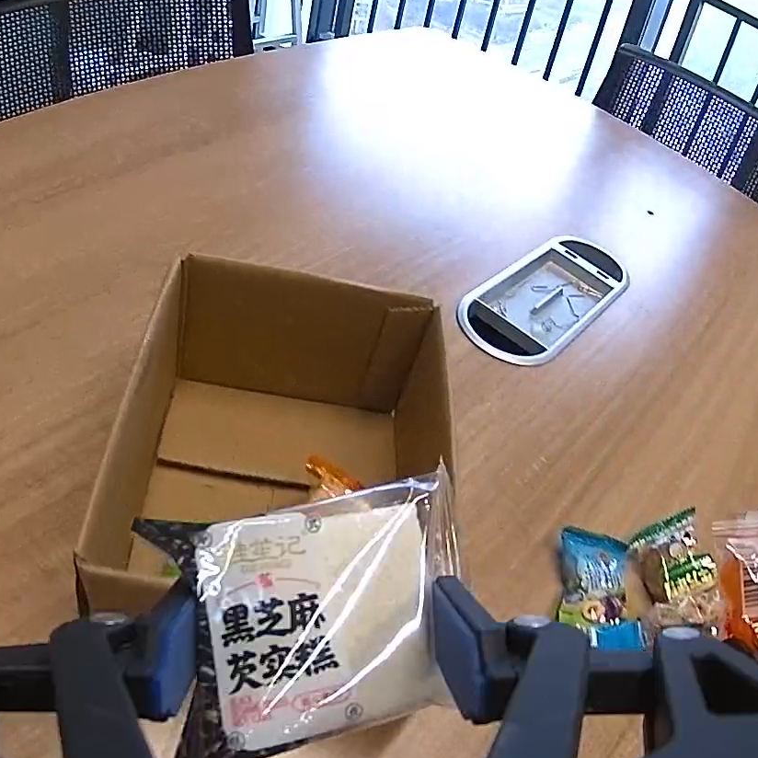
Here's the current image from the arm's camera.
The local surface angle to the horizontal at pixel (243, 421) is 3°.
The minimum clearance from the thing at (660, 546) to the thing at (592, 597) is 0.009 metres.
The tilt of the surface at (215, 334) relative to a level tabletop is 87°.
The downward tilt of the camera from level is 43°.
